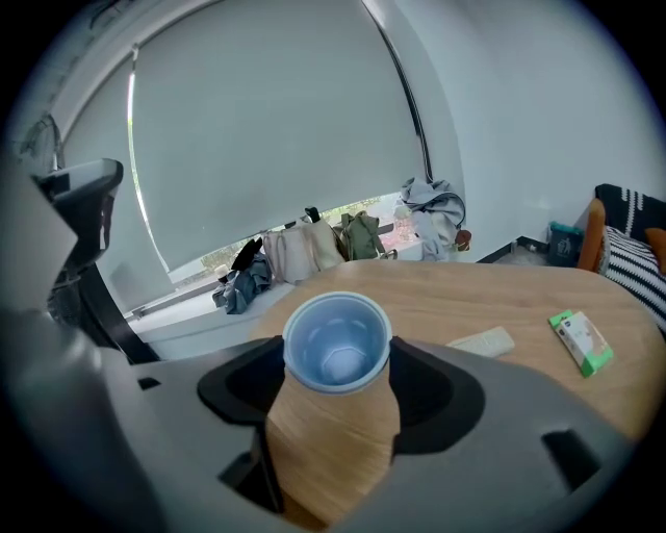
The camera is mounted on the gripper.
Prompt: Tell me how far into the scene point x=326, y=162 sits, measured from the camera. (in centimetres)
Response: 72.3cm or so.

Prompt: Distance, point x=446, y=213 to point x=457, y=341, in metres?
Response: My estimate is 0.656m.

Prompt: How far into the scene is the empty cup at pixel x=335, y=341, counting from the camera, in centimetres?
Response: Maybe 10.7cm.

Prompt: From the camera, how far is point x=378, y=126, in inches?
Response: Its depth is about 27.0in.

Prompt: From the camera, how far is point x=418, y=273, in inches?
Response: The depth is 15.3in.

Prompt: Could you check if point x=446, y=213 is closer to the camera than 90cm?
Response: yes

